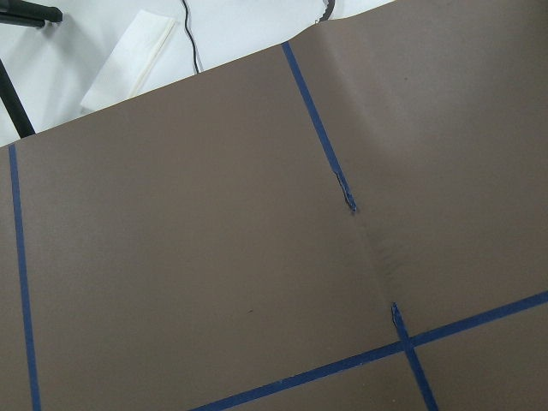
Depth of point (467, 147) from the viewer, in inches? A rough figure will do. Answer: 18 inches
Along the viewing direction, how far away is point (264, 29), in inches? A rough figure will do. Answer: 26 inches
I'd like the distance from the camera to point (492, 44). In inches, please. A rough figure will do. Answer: 19 inches
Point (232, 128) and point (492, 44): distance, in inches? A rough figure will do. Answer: 13 inches
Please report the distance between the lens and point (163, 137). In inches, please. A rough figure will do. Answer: 20 inches
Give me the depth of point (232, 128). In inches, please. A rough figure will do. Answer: 20 inches
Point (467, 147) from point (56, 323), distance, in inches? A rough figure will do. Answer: 20 inches
